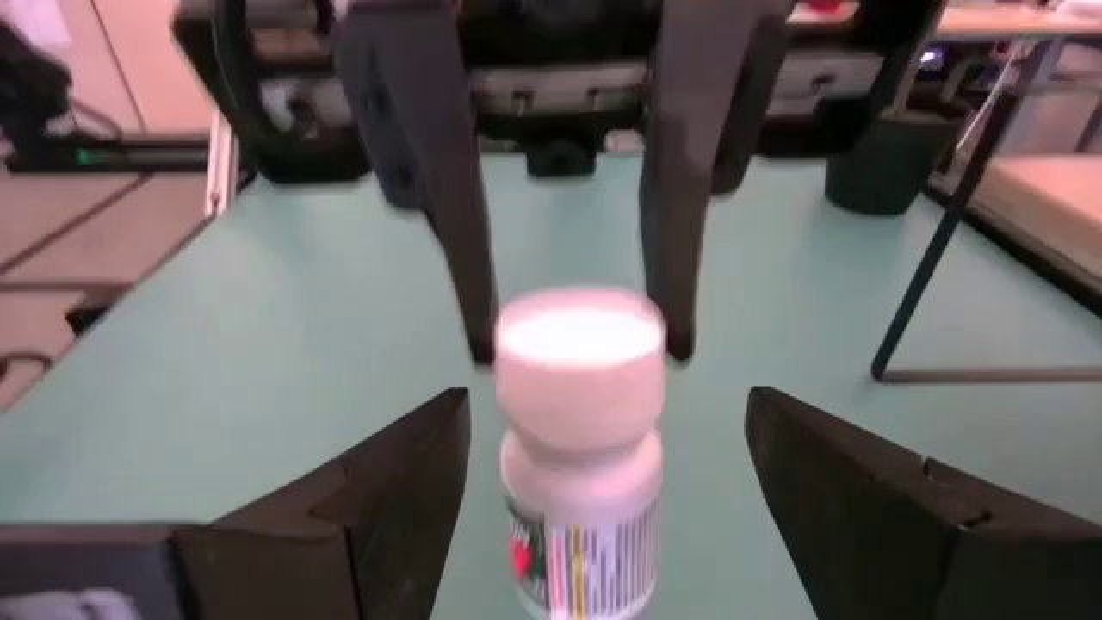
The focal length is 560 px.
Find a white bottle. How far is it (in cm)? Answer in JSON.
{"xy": [579, 336], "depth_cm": 9.7}
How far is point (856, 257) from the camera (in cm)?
47.0
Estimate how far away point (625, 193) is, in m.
0.562
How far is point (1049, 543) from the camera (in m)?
0.048
